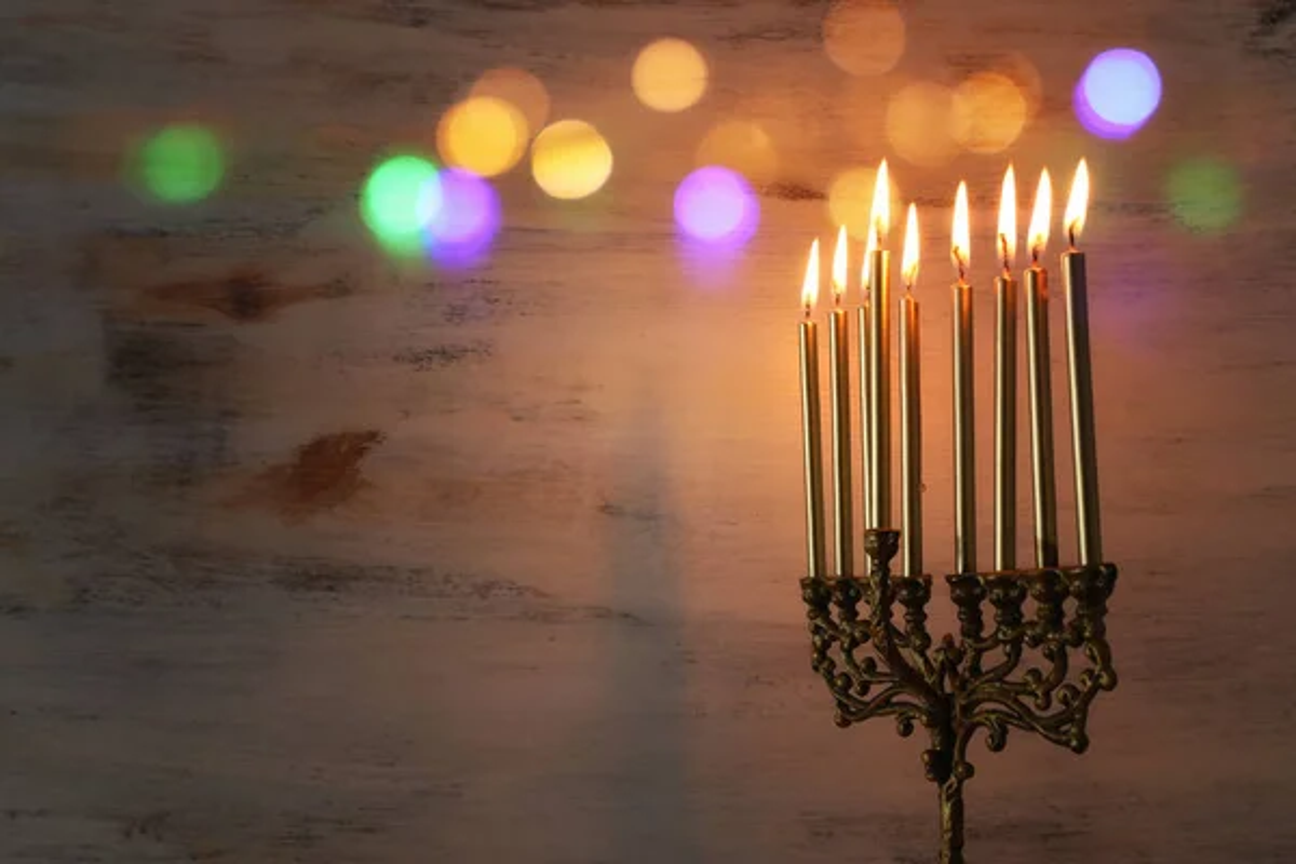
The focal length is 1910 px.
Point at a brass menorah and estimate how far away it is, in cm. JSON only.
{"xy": [1007, 597], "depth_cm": 69.8}
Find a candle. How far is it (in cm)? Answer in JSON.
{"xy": [1081, 376], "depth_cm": 70.1}
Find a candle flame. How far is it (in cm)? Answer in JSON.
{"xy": [1009, 221], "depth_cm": 73.5}
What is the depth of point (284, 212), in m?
0.881
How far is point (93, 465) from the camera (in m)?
0.867
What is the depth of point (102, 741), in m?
0.853
